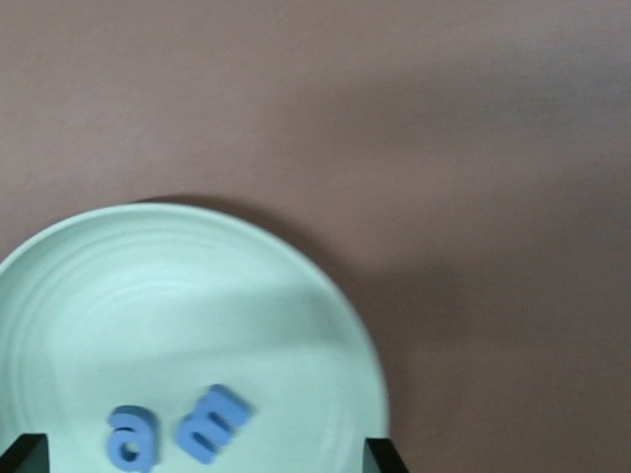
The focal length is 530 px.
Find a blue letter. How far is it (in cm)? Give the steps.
Pixel: (131, 443)
Opposite edges: (109, 439), (156, 439)
Apparent size = 156 − 109 = 47 px
True size ≈ 2.4 cm
Depth = focal length × true size ÷ apparent size = 530 × 2.4 ÷ 47 = 27.1 cm
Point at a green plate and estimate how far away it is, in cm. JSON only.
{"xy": [131, 304], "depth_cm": 25.4}
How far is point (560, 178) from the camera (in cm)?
22.6
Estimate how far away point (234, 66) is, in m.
0.229
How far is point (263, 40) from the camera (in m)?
0.226
